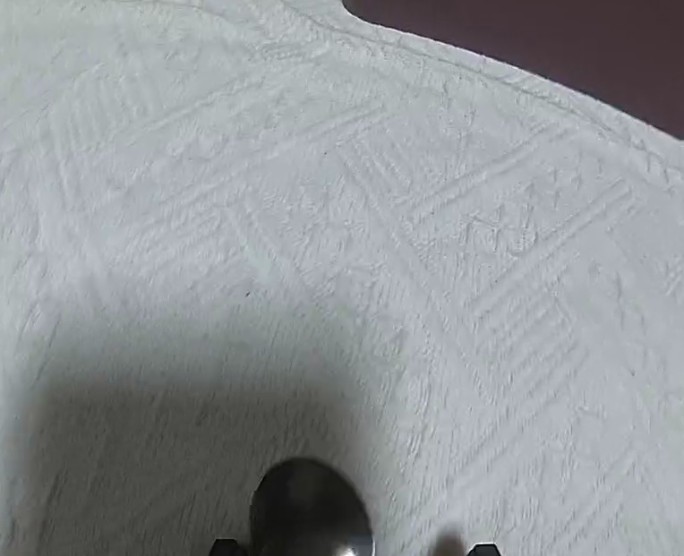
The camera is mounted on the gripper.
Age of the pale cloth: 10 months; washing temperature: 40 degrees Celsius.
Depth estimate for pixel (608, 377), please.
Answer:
16cm.
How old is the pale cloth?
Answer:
The pale cloth is 10 months old.
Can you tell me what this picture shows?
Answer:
It shows a pale, patterned cloth with a curved edge against a dark maroon area, with a shadow and a dark, shiny rounded object at the bottom.
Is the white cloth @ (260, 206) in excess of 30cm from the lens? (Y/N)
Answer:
N.
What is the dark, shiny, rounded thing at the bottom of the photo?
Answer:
It looks like the rounded end of a metal object, possibly the bowl of a spoon.
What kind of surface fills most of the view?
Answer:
It is a whitish, textured fabric with a raised pattern of lines.
